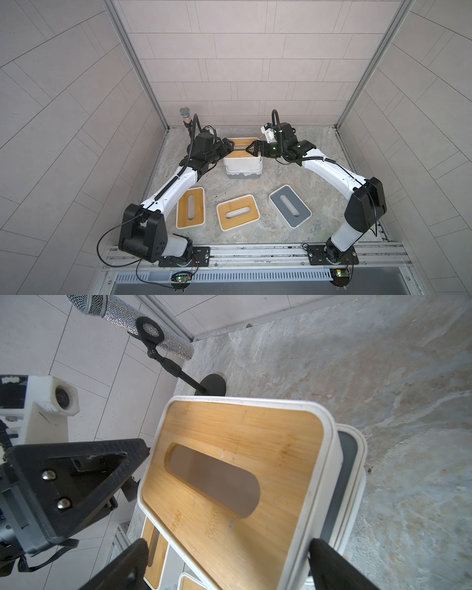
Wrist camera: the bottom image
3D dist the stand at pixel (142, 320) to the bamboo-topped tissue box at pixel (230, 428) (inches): 12.8
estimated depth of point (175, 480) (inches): 6.3
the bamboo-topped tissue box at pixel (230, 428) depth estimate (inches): 5.2
